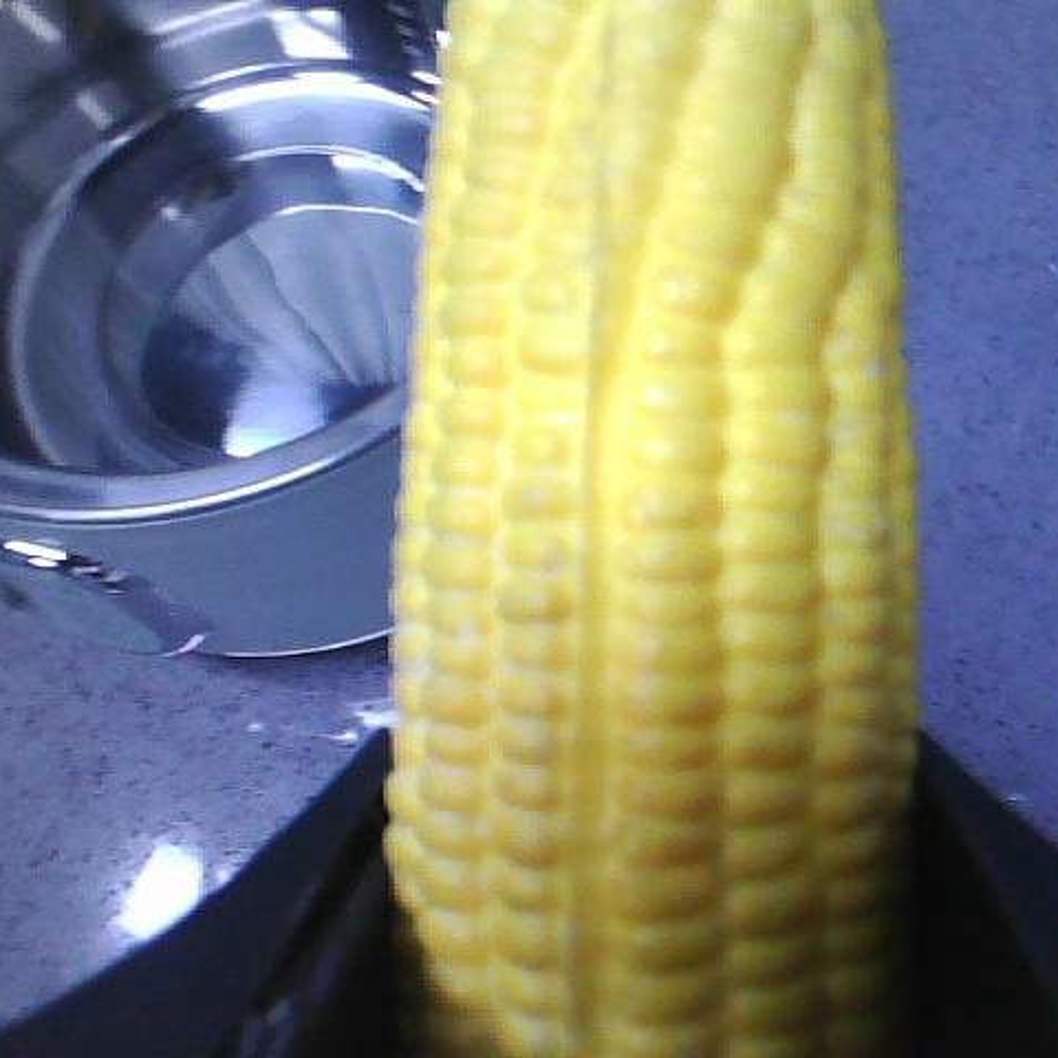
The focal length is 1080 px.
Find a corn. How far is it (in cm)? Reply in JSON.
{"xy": [655, 552], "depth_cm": 8.1}
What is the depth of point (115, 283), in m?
0.40
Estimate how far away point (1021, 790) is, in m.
0.35
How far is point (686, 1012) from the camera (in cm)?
7.8
